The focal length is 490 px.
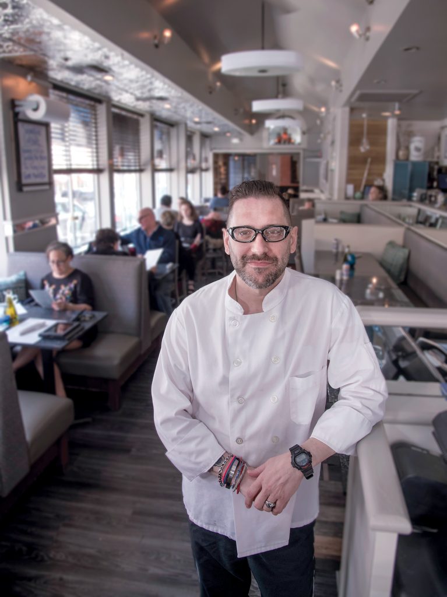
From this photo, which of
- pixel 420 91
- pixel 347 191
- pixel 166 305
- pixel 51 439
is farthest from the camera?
pixel 347 191

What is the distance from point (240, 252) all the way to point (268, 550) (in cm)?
80

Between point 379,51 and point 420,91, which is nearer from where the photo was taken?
point 379,51

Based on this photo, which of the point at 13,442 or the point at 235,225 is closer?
the point at 235,225

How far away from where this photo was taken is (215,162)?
16984 millimetres

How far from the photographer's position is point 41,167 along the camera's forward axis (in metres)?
5.19

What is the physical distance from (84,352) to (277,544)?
2.77 metres

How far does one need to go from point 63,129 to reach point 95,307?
3.25 metres

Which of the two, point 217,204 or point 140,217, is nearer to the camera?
point 140,217

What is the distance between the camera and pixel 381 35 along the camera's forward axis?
480 centimetres

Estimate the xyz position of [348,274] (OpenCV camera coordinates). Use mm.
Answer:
(1134, -214, 4453)

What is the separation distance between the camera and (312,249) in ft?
18.8

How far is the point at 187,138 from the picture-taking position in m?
12.8

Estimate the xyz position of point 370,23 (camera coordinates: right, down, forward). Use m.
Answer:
(1.65, -3.09, 5.52)

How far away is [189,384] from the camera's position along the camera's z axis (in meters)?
1.31

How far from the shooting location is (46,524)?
2535mm

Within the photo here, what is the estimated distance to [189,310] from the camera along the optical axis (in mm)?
1277

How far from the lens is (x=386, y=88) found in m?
7.41

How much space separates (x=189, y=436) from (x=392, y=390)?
29.4 inches

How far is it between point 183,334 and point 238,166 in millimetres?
17376

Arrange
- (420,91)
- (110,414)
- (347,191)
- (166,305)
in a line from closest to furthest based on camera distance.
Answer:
1. (110,414)
2. (166,305)
3. (420,91)
4. (347,191)

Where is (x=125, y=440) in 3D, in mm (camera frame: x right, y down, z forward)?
(-665, 963, 3342)

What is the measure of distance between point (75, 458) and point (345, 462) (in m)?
2.31
